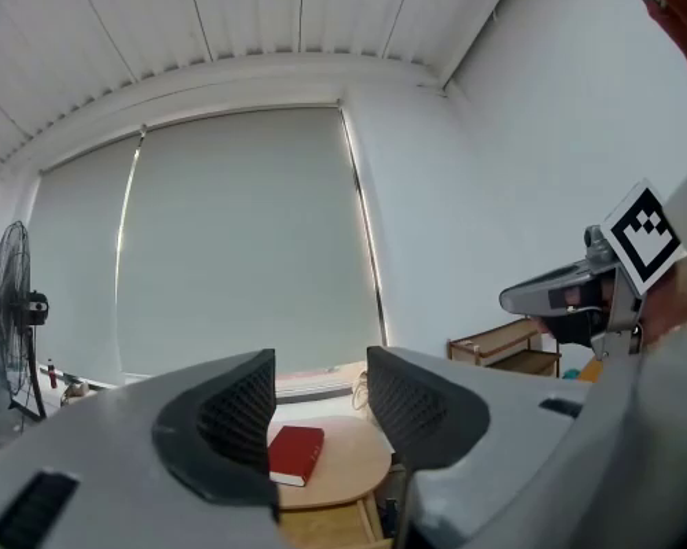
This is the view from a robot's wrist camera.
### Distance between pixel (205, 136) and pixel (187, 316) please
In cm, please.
135

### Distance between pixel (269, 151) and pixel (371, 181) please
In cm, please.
78

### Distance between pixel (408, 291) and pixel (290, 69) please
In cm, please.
183

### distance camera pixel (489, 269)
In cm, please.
130

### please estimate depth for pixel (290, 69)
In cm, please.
112

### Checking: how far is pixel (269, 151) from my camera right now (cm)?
128

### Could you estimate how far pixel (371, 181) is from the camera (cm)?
122

